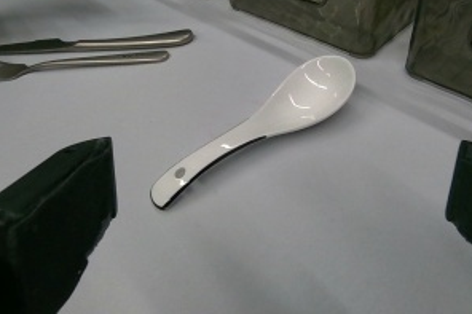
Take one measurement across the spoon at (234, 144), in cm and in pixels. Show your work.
Physical span ≈ 13.5 cm
Edges: (151, 200), (352, 66)
Span in pixels = sqrt((352 - 151)^2 + (200 - 66)^2) = 242 px
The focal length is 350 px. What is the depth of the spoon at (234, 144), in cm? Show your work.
Distance = focal length * physical span / span in pixels = 350 * 13.5 / 242 = 19.5 cm
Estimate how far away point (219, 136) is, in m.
0.196
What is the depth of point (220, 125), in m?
0.216
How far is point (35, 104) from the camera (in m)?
0.265
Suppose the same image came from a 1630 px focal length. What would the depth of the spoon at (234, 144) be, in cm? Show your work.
Distance = focal length * physical span / span in pixels = 1630 * 13.5 / 242 = 90.9 cm
